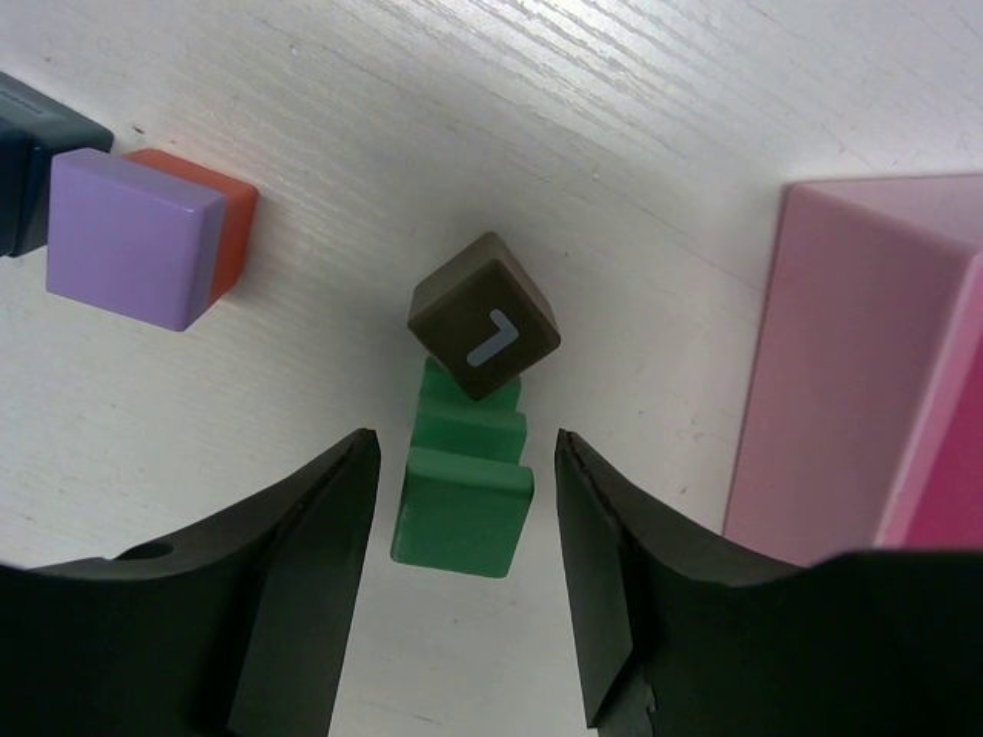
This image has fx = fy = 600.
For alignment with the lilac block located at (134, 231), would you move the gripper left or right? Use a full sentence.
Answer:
To line up with the lilac block located at (134, 231), the gripper must shift left.
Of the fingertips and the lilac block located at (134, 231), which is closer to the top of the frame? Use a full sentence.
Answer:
The lilac block located at (134, 231) is closer to the top edge than the fingertips.
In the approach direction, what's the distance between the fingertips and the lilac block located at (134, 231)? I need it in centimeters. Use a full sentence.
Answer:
The forward offset of the lilac block located at (134, 231) from the gripper's fingertips along the gripper's axis is 1.9 centimeters.
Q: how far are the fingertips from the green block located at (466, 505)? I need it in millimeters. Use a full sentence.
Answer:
The green block located at (466, 505) sits 16 millimeters from the gripper's fingertips.
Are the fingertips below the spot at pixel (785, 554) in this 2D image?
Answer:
No.
